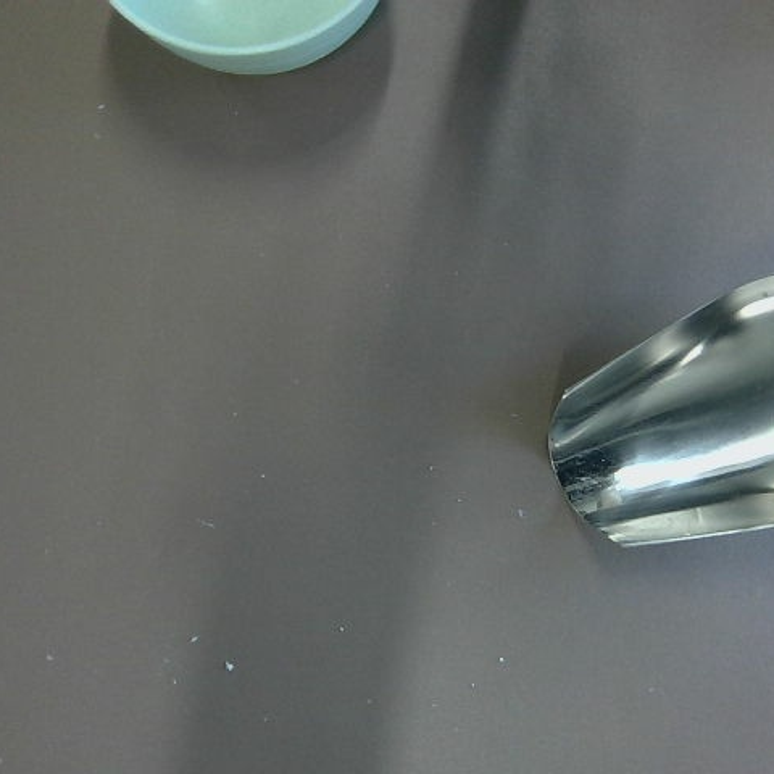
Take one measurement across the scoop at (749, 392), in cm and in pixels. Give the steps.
Real span ≈ 9.8 cm
Endpoints: (734, 288), (769, 528)
Apparent span = sqrt((769 - 734)^2 + (528 - 288)^2) = 243 px
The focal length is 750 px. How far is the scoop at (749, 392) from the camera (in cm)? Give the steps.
Distance = focal length * real span / apparent span = 750 * 9.8 / 243 = 30.2 cm
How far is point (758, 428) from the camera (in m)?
0.302
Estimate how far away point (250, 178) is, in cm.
34.3
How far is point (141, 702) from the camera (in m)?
0.323
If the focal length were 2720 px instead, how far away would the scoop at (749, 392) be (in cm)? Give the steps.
Distance = focal length * real span / apparent span = 2720 * 9.8 / 243 = 109.7 cm
